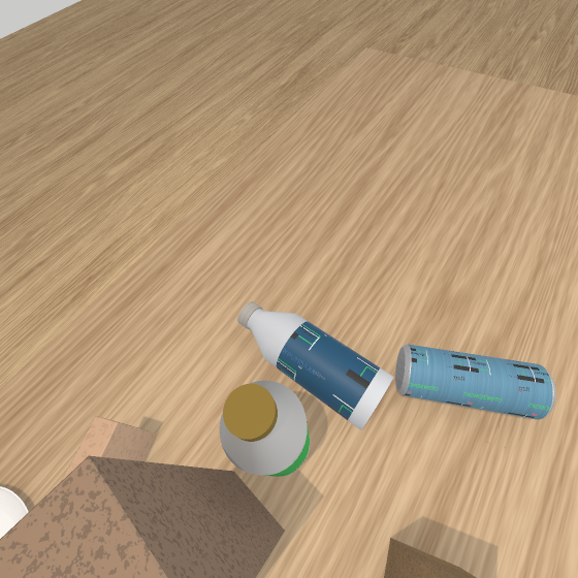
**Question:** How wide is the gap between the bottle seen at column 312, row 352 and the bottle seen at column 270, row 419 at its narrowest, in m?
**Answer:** 0.023

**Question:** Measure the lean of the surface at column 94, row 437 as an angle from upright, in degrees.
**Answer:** 90

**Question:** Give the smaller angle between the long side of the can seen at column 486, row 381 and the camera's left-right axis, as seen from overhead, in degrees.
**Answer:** 11

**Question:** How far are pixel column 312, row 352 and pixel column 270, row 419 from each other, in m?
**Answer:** 0.144

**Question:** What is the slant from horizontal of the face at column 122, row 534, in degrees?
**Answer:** 0

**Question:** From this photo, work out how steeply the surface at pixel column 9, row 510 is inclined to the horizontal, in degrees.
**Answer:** 14

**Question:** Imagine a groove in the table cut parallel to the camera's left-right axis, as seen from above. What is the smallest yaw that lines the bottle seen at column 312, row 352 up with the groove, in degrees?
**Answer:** 37

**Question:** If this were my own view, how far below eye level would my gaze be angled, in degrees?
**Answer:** 59

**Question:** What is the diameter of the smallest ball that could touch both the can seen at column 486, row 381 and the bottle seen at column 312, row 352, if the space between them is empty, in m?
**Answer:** 0.008

